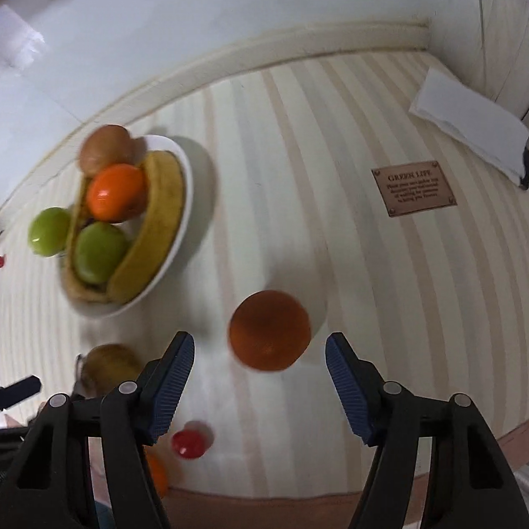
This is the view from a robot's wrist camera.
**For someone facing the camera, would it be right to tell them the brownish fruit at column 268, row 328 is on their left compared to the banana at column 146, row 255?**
yes

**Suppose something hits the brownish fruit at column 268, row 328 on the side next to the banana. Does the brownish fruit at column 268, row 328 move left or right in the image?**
right

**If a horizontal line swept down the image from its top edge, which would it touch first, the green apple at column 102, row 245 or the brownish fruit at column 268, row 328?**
the green apple

